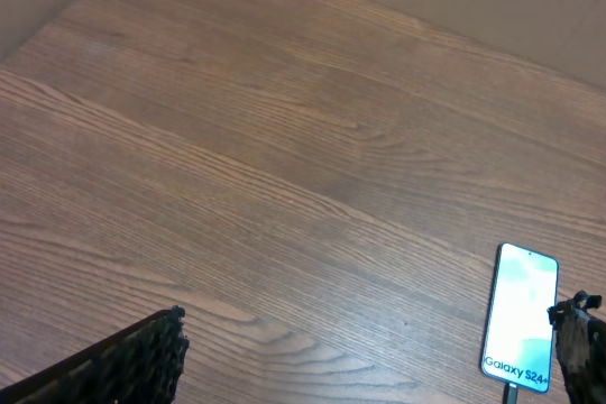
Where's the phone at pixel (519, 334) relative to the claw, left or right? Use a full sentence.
For alignment with the phone at pixel (519, 334), the direction of travel is right.
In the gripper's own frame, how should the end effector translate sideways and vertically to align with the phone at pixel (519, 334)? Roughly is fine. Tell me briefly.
It's 7 inches right and 10 inches down.
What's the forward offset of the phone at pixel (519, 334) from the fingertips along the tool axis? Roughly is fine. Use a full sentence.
The approach-axis offset between the TCP and the phone at pixel (519, 334) is 9 inches.
